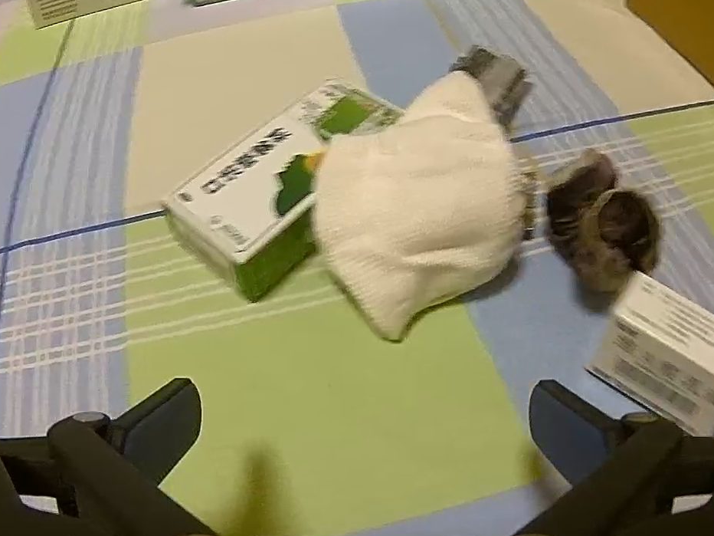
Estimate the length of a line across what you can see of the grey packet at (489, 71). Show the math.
Actual size ~ 4.4 cm
Edges: (469, 49), (521, 105)
Size in pixels = sqrt((521 - 469)**2 + (105 - 49)**2) = 76 px
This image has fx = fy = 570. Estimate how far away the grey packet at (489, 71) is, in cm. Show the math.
Depth = focal length * actual size / size in pixels = 570 * 4.4 / 76 = 33.0 cm
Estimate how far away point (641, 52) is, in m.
0.37
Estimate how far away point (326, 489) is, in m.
0.19
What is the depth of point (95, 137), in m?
0.32
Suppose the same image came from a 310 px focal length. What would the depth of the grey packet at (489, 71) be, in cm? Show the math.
Depth = focal length * actual size / size in pixels = 310 * 4.4 / 76 = 17.9 cm
